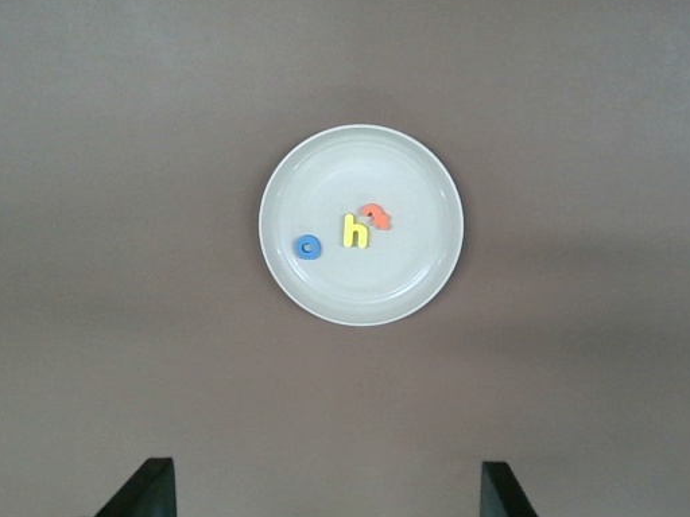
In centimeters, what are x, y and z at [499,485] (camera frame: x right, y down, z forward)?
(3.9, 5.7, 12.7)

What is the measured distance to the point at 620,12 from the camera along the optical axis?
1.525 ft

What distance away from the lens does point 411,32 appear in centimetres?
48.3

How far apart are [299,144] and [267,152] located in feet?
0.147

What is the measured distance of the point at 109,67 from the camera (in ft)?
1.684

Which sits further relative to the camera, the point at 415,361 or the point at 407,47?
the point at 415,361

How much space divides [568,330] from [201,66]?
0.455m

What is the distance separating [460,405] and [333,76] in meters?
0.373

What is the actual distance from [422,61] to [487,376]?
33.3 centimetres

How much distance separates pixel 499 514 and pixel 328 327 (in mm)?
445

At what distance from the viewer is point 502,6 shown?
18.58 inches

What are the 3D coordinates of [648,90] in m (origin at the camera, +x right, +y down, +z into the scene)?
(0.283, -0.156, 0.478)

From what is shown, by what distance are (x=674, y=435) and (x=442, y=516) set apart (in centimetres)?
28.4

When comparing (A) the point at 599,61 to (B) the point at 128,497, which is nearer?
(B) the point at 128,497

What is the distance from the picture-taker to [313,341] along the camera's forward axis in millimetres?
569

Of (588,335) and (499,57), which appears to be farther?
(588,335)

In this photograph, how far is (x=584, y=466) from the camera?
22.92 inches

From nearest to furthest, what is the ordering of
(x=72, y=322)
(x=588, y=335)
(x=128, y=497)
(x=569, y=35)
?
(x=128, y=497) < (x=569, y=35) < (x=588, y=335) < (x=72, y=322)

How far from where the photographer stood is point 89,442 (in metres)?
0.626

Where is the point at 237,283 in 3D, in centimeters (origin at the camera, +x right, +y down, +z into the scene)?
(-11.3, 2.7, 55.9)

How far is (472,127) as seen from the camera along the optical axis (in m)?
0.500

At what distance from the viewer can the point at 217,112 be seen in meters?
0.516

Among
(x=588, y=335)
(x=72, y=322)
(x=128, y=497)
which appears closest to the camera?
(x=128, y=497)
